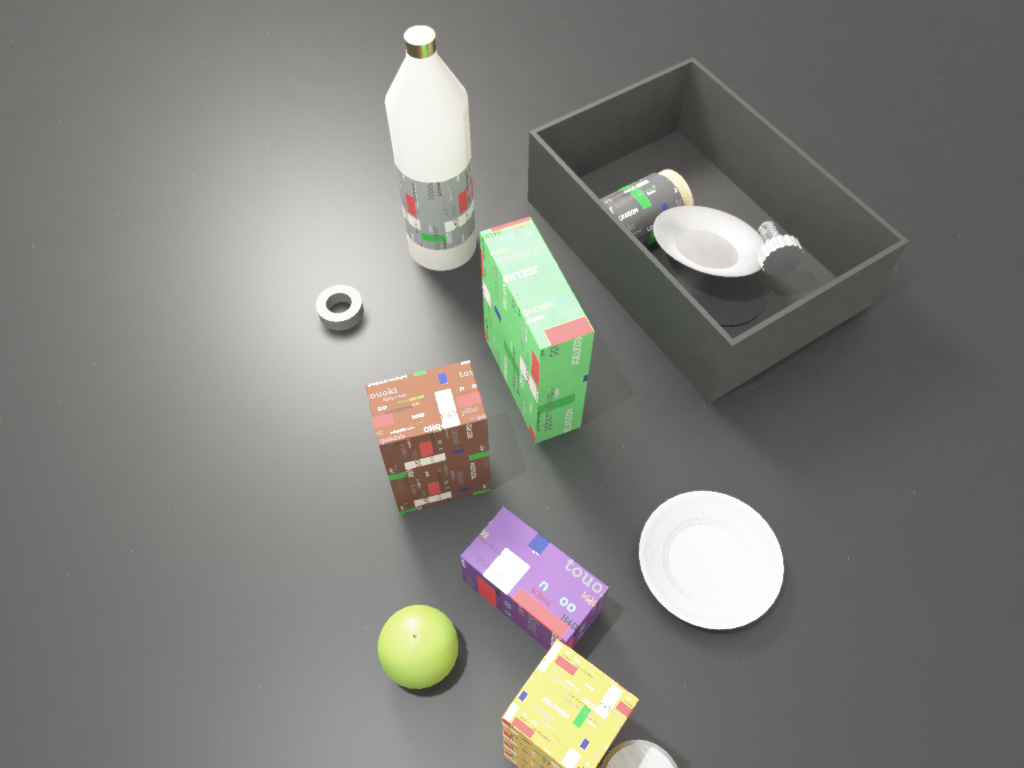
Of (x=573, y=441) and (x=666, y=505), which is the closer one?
(x=666, y=505)

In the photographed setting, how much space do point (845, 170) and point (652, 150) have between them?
0.881ft

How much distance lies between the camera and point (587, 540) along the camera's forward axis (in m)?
0.873

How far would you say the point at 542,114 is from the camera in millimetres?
1214

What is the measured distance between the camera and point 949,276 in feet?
3.465

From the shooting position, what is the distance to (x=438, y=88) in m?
0.848

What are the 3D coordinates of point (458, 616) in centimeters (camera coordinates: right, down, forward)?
(-5.4, 23.3, 83.1)

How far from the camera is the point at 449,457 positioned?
808mm

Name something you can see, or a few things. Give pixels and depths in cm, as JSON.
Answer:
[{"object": "box", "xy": [564, 714], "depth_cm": 59.3}, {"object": "coaster", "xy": [727, 296], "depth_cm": 103.1}]

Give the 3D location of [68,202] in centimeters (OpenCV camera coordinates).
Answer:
(-60.2, -24.6, 112.4)

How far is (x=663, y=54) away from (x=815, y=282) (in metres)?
0.474

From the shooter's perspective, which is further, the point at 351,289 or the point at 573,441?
the point at 351,289

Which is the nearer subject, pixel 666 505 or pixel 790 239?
pixel 666 505

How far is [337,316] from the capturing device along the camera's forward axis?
1.001 metres

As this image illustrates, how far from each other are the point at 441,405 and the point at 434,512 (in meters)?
0.168

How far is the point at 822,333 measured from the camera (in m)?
1.006

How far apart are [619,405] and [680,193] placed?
28.7 cm

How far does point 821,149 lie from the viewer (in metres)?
1.175
